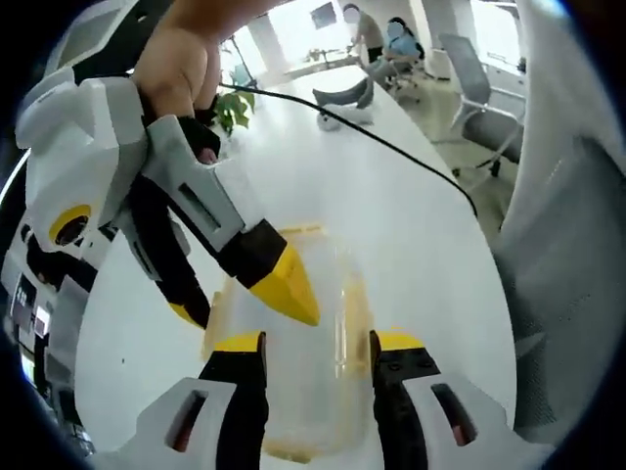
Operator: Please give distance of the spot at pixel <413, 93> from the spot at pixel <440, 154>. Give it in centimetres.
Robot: Roughly 175.8 cm.
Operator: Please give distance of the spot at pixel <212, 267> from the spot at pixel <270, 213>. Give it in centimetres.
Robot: Roughly 12.3 cm.
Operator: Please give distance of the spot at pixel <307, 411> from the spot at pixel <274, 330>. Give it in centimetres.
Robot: Roughly 9.4 cm.
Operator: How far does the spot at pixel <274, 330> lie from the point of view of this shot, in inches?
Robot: Roughly 7.9 in.
